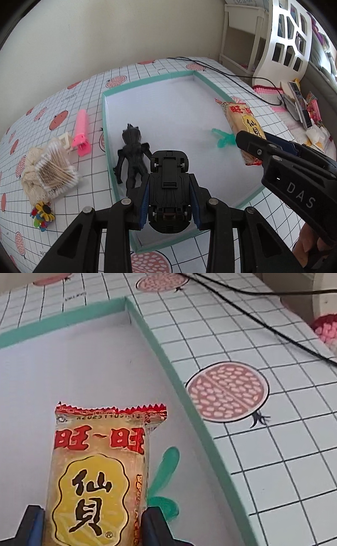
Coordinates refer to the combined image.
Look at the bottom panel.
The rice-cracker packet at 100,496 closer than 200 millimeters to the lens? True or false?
True.

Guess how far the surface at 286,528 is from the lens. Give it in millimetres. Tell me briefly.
It's about 161 millimeters away.

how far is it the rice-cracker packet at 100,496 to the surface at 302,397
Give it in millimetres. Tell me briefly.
Just about 180 millimeters.

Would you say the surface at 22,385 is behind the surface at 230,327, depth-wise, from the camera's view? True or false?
False.

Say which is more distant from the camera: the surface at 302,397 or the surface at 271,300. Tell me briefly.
The surface at 271,300 is farther.

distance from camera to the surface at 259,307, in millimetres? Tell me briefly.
Approximately 318 millimeters.

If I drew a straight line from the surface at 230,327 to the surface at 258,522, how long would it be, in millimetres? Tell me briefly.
Looks like 190 millimeters.

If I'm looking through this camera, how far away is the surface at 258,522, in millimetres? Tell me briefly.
The camera is 165 millimeters from the surface at 258,522.

